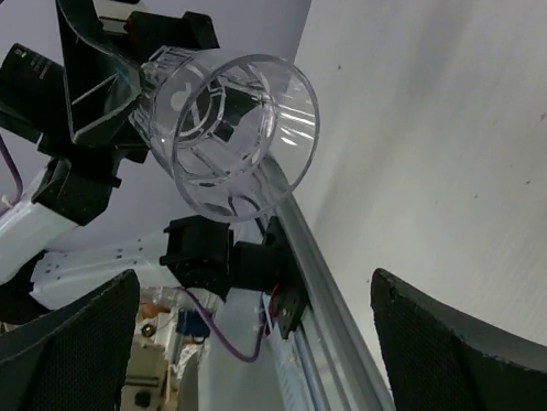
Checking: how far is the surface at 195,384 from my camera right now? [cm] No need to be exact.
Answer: 127
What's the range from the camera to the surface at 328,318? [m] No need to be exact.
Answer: 0.43
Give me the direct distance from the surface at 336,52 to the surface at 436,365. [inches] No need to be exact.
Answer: 20
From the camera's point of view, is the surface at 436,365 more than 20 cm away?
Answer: No.
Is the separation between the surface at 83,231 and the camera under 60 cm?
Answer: No.
